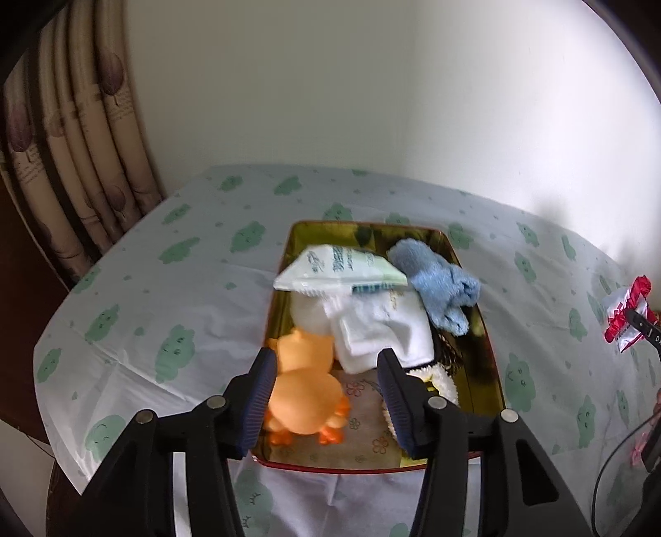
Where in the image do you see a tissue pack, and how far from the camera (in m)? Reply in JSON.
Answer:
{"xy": [339, 271], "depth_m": 0.190}

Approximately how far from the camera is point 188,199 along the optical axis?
42.3 centimetres

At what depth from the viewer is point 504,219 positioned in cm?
38.6

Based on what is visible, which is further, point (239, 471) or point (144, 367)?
point (144, 367)

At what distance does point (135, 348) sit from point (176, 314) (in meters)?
0.062

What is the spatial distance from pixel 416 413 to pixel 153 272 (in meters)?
0.348

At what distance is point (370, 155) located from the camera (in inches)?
17.48

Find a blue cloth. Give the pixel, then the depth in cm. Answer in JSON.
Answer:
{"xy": [438, 285], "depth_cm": 19.0}

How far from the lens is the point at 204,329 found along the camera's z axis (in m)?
0.230

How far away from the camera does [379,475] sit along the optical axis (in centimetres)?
14.9

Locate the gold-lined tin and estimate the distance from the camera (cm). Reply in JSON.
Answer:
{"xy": [481, 368], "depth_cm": 17.6}

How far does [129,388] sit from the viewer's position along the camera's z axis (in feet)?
0.568

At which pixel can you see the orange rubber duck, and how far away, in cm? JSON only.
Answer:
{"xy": [304, 397], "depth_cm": 14.2}

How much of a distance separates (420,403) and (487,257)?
0.324 metres

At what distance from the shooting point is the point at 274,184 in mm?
444

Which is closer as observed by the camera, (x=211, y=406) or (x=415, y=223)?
(x=211, y=406)

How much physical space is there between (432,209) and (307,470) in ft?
1.330

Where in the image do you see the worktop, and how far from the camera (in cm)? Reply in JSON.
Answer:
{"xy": [174, 298], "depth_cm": 25.9}

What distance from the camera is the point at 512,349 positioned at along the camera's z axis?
0.708 feet

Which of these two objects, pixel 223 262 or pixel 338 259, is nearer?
pixel 338 259

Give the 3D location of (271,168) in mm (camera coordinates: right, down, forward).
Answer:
(-116, -246, 492)

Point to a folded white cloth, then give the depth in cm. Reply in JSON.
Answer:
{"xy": [384, 326], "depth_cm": 18.7}

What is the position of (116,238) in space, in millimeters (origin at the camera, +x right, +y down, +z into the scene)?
(-622, -136, 557)
